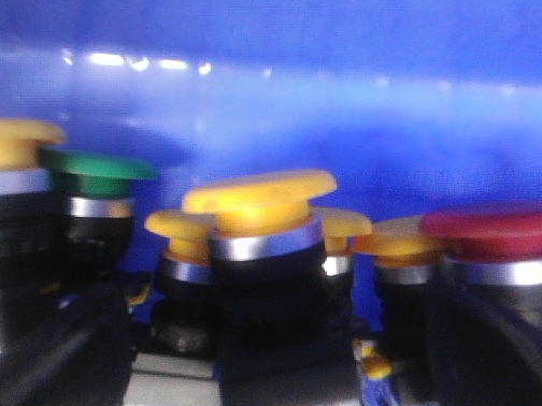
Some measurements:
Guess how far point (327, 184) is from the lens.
126 millimetres
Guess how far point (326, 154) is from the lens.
185 millimetres
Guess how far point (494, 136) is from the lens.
186 millimetres
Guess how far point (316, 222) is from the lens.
129 millimetres
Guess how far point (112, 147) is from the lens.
183 millimetres
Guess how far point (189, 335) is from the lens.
154 millimetres
